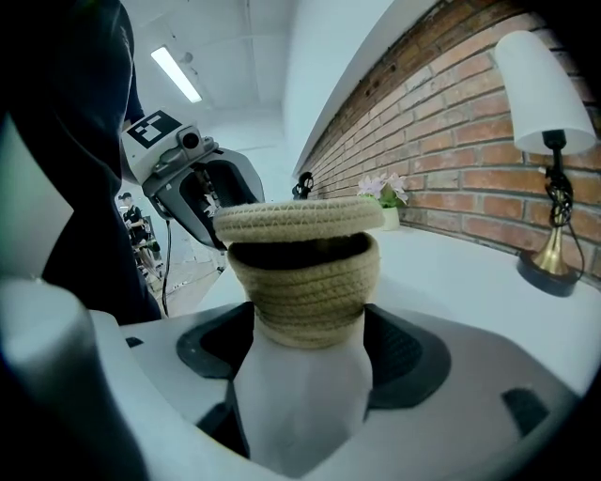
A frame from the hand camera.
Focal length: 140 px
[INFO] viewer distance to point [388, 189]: 41.7 cm
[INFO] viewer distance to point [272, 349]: 11.6 cm
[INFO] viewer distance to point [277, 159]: 266.8 cm
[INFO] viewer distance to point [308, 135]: 108.7 cm
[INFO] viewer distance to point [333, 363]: 9.6 cm
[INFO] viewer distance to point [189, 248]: 281.8 cm
